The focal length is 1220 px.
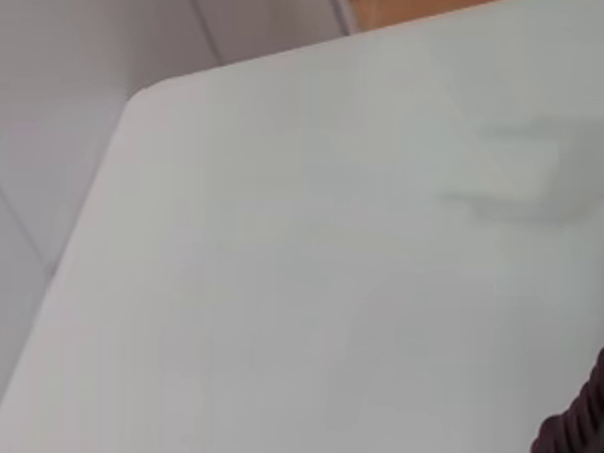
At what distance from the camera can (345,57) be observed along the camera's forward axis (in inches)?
39.43

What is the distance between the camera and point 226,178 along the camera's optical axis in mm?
912

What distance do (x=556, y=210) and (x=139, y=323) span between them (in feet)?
0.898

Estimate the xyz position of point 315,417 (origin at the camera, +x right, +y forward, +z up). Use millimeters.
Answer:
(8, 684, -105)

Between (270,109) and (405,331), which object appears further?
(270,109)

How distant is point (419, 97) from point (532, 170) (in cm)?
14.5

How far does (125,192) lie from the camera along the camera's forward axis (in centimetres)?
93.7

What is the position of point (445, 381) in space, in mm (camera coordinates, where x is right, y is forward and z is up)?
(78, 662, -84)

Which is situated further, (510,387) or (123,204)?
(123,204)

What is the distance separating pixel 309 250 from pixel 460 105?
17.1cm

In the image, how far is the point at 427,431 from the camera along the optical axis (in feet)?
2.094

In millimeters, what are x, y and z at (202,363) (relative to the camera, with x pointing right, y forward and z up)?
(-59, 748, -82)

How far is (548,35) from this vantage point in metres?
0.921

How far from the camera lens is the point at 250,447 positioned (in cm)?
67.8

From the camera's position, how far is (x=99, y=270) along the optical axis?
2.821 ft

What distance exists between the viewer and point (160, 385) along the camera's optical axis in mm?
742

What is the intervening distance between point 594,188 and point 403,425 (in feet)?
0.695

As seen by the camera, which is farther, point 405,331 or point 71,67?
point 71,67

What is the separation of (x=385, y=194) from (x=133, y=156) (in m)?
0.246

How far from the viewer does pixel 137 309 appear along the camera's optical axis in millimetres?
811

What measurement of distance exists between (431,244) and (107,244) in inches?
9.73
